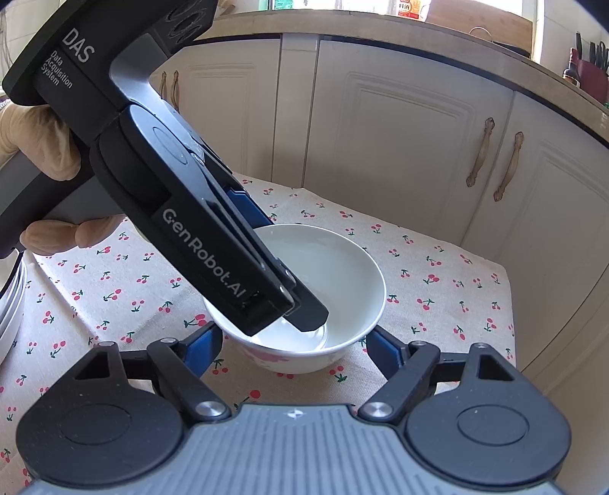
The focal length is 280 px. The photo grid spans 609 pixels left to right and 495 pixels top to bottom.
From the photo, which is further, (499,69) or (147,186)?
(499,69)

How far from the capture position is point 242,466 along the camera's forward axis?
3.8 cm

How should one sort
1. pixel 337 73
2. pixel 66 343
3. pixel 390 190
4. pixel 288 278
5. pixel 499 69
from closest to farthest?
pixel 288 278
pixel 66 343
pixel 499 69
pixel 337 73
pixel 390 190

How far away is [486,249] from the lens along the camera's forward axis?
489 millimetres

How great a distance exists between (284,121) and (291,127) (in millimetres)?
22

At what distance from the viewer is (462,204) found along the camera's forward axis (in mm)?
475

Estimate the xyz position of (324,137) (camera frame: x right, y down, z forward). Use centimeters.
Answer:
(5.9, -25.6, 54.3)

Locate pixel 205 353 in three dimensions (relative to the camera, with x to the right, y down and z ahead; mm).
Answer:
(-38, 39, 111)

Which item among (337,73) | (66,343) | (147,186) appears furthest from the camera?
(337,73)

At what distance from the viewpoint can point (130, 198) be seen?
0.063 m

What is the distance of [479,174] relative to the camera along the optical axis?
1.396 feet

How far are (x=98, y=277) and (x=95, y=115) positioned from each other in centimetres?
20.9

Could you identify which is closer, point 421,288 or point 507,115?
point 421,288

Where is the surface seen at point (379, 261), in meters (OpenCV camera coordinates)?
(0.080, 0.000, 0.263)

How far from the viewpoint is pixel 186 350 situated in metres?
0.099

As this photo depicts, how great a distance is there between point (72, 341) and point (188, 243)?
0.588 feet

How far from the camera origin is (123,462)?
3.3cm

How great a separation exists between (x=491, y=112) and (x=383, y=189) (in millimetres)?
277

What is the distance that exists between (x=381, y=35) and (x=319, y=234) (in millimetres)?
402

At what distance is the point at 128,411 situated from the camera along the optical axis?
0.048 meters

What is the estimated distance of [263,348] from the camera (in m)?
0.115

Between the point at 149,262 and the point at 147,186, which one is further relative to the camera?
the point at 149,262

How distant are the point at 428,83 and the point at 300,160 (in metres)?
0.323
